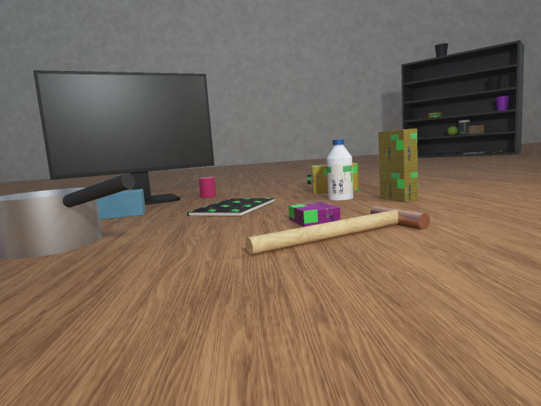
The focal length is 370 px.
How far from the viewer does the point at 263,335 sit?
0.956ft

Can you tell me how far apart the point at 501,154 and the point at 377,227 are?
2.148 meters

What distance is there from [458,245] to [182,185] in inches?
55.85

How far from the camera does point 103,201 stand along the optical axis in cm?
91.2

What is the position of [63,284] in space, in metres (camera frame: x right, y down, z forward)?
(-0.253, 0.100, 0.447)

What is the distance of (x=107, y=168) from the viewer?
115.0 cm

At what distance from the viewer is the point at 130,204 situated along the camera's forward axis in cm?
92.6

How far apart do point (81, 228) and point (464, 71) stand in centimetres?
269.0

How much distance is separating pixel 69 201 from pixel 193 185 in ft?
3.608

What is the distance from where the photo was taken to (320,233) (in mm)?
550

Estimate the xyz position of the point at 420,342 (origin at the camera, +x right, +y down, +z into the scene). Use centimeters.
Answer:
(10.9, 10.1, 26.5)

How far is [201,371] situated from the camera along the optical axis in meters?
0.249

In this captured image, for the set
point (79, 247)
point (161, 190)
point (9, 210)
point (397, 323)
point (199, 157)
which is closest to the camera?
point (397, 323)

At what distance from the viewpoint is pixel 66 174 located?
3.623 ft

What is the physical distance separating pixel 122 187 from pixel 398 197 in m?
0.623

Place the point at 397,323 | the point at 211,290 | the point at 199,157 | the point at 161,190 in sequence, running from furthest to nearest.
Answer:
the point at 161,190 → the point at 199,157 → the point at 211,290 → the point at 397,323

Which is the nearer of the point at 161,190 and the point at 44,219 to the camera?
the point at 44,219

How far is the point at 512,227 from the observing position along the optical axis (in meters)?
0.561

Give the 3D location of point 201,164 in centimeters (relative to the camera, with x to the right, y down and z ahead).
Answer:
(-24.2, -13.3, 127.7)

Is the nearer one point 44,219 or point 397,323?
point 397,323

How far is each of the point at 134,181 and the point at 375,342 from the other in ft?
1.291

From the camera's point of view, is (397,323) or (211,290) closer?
(397,323)

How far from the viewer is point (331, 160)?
0.946m
